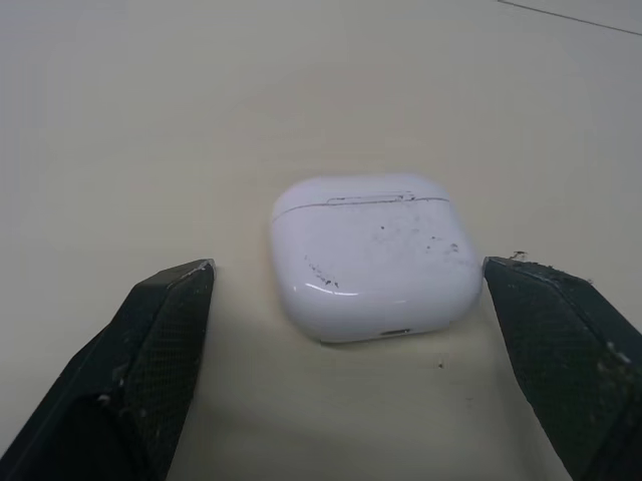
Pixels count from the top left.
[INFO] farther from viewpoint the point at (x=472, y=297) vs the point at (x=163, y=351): point at (x=472, y=297)
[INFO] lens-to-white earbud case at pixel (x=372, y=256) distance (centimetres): 9
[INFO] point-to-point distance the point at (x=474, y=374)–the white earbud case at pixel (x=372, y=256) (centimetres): 4
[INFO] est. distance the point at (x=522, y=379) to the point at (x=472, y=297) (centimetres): 2
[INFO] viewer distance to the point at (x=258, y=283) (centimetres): 10
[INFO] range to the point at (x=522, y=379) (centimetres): 8
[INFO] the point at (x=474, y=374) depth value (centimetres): 10
